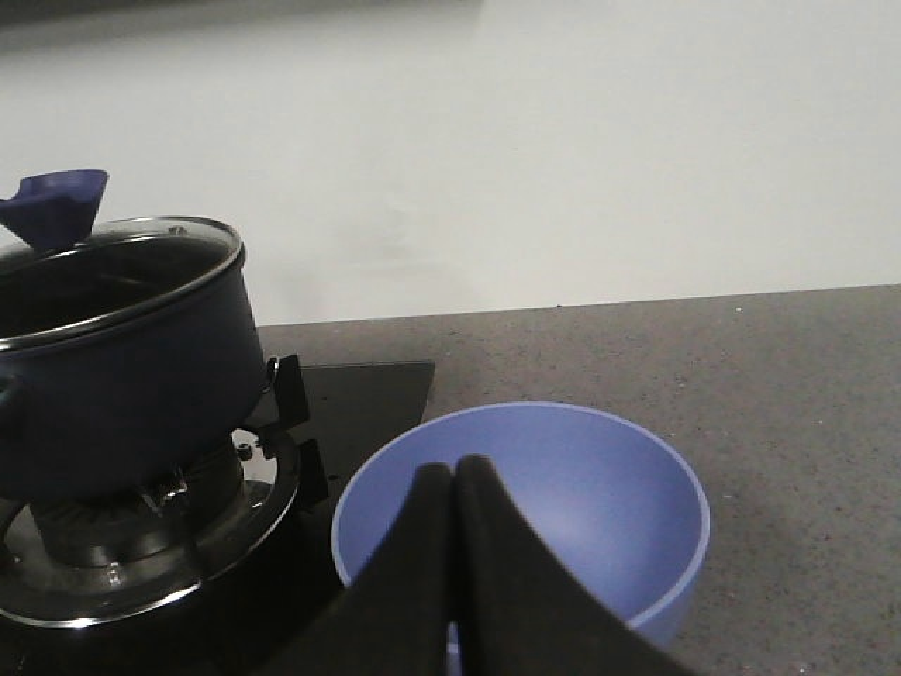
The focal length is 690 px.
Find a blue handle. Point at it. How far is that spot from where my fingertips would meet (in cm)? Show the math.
Where the fingertips would meet: at (460, 510), depth ≈ 11.7 cm
Blue handle: at (55, 202), depth ≈ 34.9 cm
Ahead = object depth - fingertip depth = 34.9 - 11.7 = 23.2 cm
Right of the fingertips ≈ -20.2 cm
Down from the fingertips ≈ -9.3 cm
Distance = √(ahead² + right² + down²) = √(23.2² + (-20.2)² + (-9.3)²) = 32.1 cm
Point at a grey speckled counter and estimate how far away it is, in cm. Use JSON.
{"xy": [732, 366], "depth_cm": 50.4}
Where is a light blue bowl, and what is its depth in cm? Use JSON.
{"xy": [563, 493], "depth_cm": 34.8}
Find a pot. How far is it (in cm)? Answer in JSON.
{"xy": [120, 372], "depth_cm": 29.7}
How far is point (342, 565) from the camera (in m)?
0.26
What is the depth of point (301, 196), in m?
0.61
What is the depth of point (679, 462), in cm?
29.2
